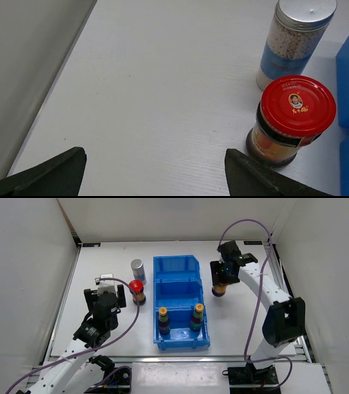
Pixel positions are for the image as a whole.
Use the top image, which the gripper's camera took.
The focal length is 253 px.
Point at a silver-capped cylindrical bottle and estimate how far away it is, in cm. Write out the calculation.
Position in the image: (296, 33)
Edge pixels: (269, 27), (314, 50)
Apparent span = sqrt((314 - 269)^2 + (50 - 27)^2) = 51 px
Physical span ≈ 5.9 cm
Distance from the camera = focal length * physical span / apparent span = 253 * 5.9 / 51 = 29.3 cm
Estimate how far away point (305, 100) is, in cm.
23.6
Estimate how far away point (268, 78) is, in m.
0.359
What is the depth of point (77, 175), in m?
0.141
